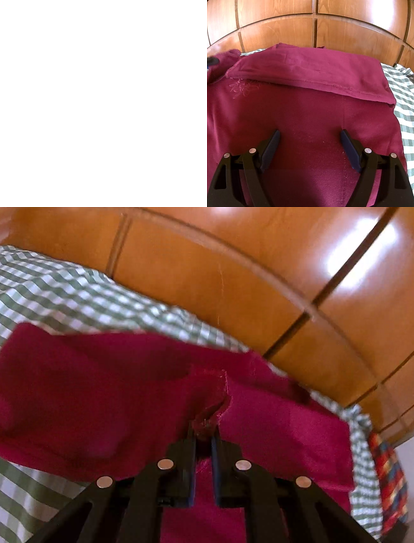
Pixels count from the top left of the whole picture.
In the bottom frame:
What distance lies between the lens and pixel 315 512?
47mm

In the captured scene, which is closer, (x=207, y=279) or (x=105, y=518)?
(x=105, y=518)

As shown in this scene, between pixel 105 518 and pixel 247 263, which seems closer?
pixel 105 518

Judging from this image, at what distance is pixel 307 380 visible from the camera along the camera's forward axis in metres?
0.462

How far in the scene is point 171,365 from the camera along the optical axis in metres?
0.213

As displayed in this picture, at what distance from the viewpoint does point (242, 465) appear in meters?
0.077

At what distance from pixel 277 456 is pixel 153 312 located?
260mm

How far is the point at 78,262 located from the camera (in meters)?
0.292

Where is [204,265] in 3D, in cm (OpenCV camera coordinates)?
(-0.4, -19.4, 30.5)

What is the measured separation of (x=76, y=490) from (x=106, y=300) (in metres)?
0.249

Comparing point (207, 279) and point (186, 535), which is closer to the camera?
point (186, 535)

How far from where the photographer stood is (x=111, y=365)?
177 mm

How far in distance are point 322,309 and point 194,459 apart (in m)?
0.386

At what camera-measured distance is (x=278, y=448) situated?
21.5 centimetres

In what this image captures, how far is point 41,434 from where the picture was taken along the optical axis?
3.96 inches

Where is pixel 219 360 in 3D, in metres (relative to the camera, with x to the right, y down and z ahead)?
(0.017, -0.019, 0.256)

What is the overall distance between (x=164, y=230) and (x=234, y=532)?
1.392 feet
